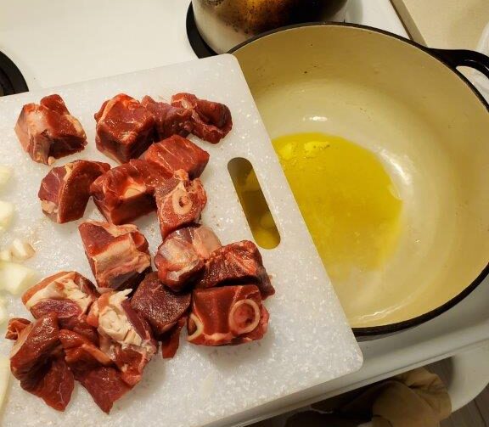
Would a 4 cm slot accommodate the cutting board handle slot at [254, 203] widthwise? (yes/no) Yes
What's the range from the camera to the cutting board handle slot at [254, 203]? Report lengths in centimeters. Roughly 63.5 cm
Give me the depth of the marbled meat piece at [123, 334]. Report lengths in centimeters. Roughly 48.4 cm
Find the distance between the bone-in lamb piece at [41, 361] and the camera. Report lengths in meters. Roughly 0.482 m
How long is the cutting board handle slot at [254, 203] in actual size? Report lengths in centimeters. Roughly 8.2 cm
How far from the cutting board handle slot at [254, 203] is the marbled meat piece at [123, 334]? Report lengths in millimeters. Roughly 195 mm
